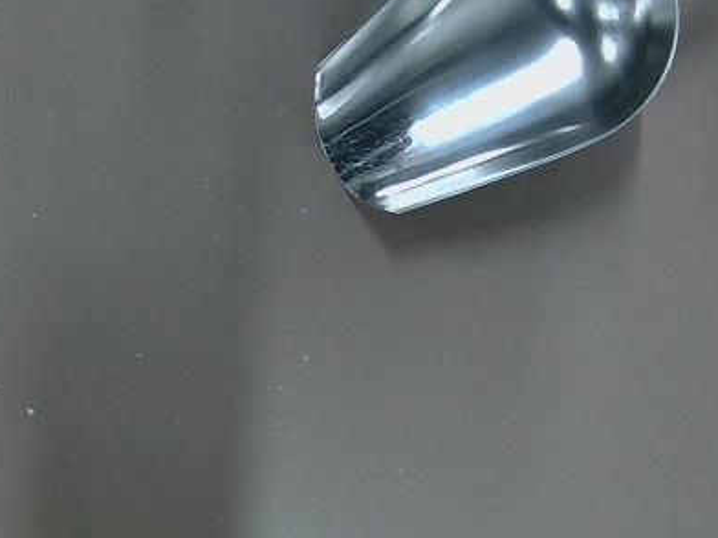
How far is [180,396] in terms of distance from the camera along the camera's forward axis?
0.357 meters

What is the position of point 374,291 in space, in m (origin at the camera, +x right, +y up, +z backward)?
(0.007, -0.010, -0.358)

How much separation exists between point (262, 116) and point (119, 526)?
0.602ft

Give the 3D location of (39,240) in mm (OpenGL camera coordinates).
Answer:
(-136, 12, -360)

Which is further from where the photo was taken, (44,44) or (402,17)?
(44,44)

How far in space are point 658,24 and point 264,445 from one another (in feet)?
0.752

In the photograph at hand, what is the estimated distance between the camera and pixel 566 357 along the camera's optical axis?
0.356 m

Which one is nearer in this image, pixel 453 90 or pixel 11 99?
pixel 453 90

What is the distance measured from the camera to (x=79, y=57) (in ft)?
1.192

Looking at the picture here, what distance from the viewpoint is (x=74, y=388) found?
35.7 cm

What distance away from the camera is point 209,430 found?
0.356 m

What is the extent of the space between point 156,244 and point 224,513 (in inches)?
4.61

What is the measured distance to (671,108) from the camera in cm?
36.0

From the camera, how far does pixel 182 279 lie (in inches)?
14.13

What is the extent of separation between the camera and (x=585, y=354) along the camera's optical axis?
1.168ft

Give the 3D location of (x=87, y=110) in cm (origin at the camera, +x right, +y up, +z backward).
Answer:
(-11.6, 6.8, -36.2)

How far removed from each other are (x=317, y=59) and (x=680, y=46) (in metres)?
0.154

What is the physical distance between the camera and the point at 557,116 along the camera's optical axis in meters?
0.334

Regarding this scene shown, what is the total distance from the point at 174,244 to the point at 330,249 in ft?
0.217

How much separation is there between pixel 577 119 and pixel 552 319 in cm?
8.4
